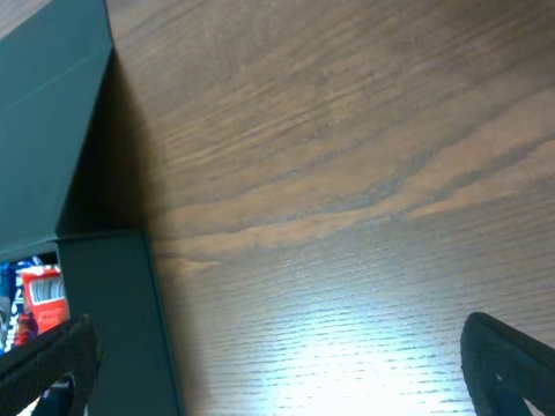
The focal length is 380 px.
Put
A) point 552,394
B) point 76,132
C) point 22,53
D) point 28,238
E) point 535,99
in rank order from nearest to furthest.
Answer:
point 552,394, point 535,99, point 28,238, point 76,132, point 22,53

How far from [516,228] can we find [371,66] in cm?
12.3

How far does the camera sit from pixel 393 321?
0.752 ft

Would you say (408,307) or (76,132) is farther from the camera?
(76,132)

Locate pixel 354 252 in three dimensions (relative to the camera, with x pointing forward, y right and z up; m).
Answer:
(0.238, 0.049, -0.028)

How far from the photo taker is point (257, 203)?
26.8 cm

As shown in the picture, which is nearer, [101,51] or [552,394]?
[552,394]

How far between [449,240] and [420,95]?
0.085 m

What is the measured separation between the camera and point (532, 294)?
0.197 m

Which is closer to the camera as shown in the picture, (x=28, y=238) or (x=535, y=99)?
(x=535, y=99)

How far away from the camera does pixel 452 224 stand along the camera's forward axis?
0.212 meters

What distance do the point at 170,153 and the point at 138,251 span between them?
3.29 inches

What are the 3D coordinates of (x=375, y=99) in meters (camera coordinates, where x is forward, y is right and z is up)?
(0.229, 0.060, 0.066)

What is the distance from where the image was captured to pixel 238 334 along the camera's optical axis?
0.918ft

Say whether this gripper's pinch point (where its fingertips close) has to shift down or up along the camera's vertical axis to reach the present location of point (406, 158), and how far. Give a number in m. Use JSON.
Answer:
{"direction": "up", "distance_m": 0.063}

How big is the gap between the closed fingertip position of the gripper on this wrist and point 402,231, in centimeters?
15.2

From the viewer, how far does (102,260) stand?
27.2 cm

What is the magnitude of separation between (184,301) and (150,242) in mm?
58

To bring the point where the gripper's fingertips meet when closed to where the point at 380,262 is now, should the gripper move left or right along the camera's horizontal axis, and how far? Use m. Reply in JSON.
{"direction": "right", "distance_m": 0.065}

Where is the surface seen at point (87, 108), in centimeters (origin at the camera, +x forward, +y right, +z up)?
(30.0, -15.4, 8.1)

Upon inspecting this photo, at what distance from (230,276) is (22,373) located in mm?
210

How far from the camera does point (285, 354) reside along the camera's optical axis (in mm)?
263

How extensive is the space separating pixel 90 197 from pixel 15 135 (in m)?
0.101

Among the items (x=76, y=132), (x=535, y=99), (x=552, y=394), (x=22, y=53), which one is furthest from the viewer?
(x=22, y=53)

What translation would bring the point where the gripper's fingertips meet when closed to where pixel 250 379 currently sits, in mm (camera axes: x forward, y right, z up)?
(182, -19, -93)

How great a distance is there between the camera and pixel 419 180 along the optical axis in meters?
0.219

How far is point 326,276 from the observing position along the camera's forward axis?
0.247m
